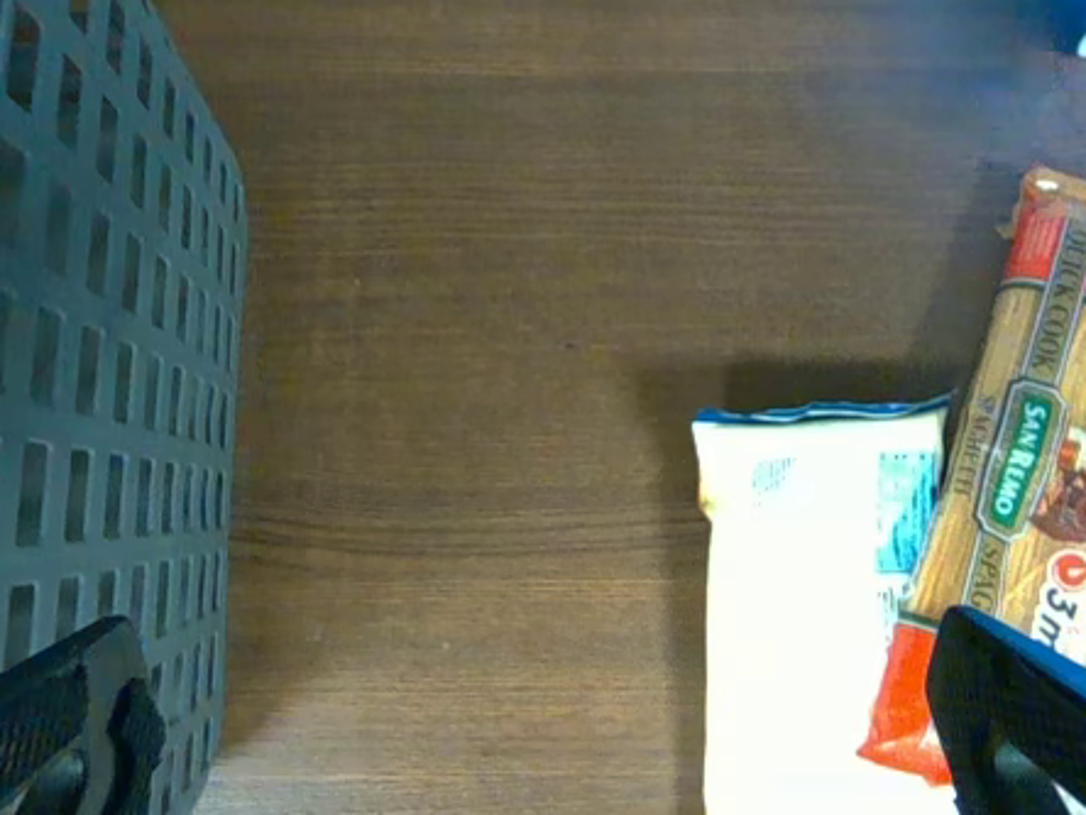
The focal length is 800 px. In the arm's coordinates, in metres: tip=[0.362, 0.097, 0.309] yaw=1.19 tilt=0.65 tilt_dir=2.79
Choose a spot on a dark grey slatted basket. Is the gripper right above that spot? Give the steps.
Dark grey slatted basket: pixel (42, 493)
Where the gripper would land: (552, 561)
Offset right in the picture ≈ -0.131 m
Offset up in the picture ≈ 0.022 m
Picture right, in the arm's axes = (cos(yaw), sin(yaw)) = (cos(1.19), sin(1.19)) = (0.372, 0.928)
Picture up, in the arm's axes = (-sin(yaw), cos(yaw)) = (-0.928, 0.372)
Move = offset right · picture right + offset up · picture up = -0.131 · (0.372, 0.928) + 0.022 · (-0.928, 0.372) = (-0.069, -0.113) m
New position = tip + move = (0.362, 0.097) + (-0.069, -0.113) = (0.293, -0.016) m
Distance to move = √((-0.069)² + (-0.113)²) = 0.132 m
Lined up (within 0.02 m)? 0.132 ≥ 0.02, so no
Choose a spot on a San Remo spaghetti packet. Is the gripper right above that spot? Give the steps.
San Remo spaghetti packet: pixel (1043, 451)
Where the gripper would land: (552, 561)
Offset right in the picture ≈ 0.232 m
Offset up in the picture ≈ 0.054 m
Picture right, in the arm's axes = (cos(yaw), sin(yaw)) = (cos(1.19), sin(1.19)) = (0.372, 0.928)
Picture up, in the arm's axes = (-sin(yaw), cos(yaw)) = (-0.928, 0.372)
Move = offset right · picture right + offset up · picture up = 0.232 · (0.372, 0.928) + 0.054 · (-0.928, 0.372) = (0.036, 0.235) m
New position = tip + move = (0.362, 0.097) + (0.036, 0.235) = (0.398, 0.332) m
Distance to move = √(0.036² + 0.235²) = 0.238 m
Lined up (within 0.02 m)? 0.238 ≥ 0.02, so no
